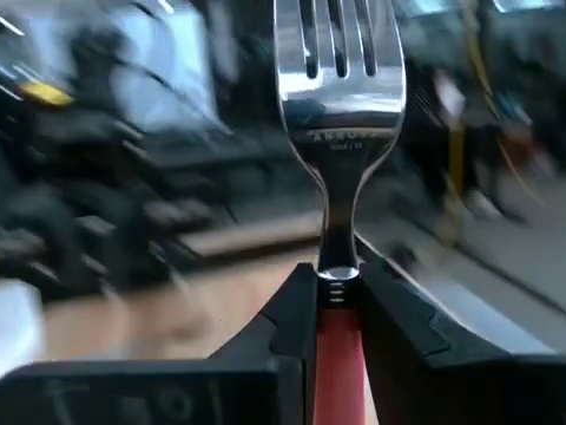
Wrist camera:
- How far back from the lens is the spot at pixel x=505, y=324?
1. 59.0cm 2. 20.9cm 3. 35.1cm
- 3.
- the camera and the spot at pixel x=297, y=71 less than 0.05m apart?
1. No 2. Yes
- 1.
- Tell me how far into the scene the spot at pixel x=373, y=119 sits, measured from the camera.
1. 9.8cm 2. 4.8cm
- 1.
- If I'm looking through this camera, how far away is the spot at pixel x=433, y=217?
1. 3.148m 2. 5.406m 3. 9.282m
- 1.
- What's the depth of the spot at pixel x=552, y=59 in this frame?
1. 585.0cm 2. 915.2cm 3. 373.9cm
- 3.
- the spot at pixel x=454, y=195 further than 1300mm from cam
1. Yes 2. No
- 1.
